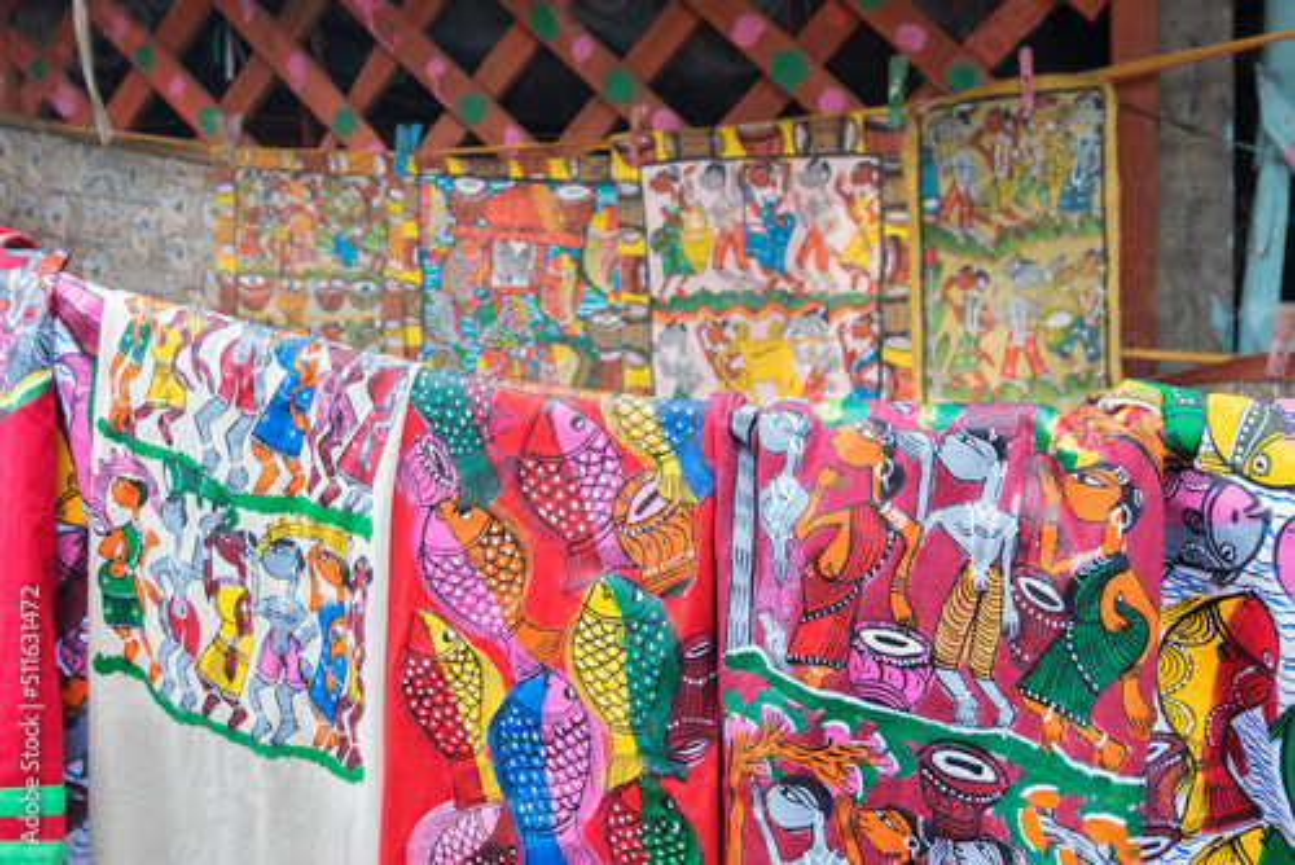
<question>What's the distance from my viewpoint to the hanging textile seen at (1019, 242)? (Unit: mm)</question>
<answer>2023 millimeters</answer>
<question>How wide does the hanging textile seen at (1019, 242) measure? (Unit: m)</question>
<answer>0.351 meters</answer>
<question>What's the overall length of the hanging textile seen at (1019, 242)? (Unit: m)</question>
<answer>0.540 meters</answer>
